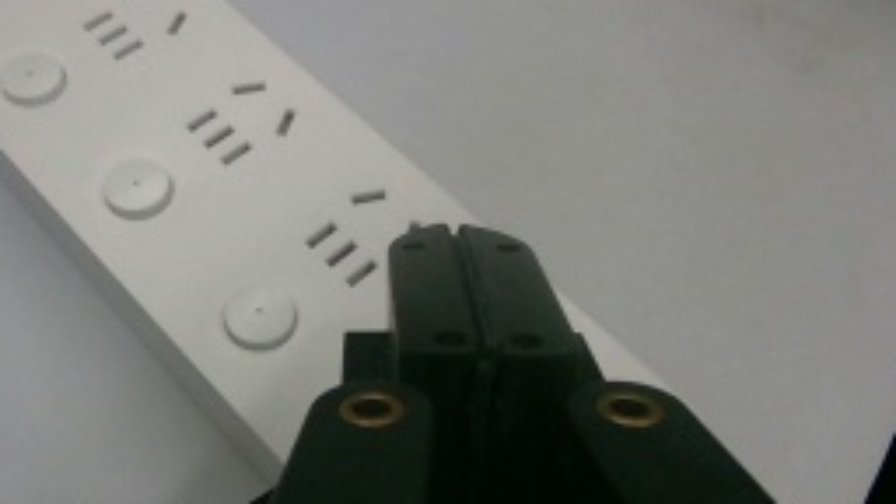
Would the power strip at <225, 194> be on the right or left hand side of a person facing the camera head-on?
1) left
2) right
2
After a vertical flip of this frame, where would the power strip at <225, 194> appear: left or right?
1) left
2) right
1
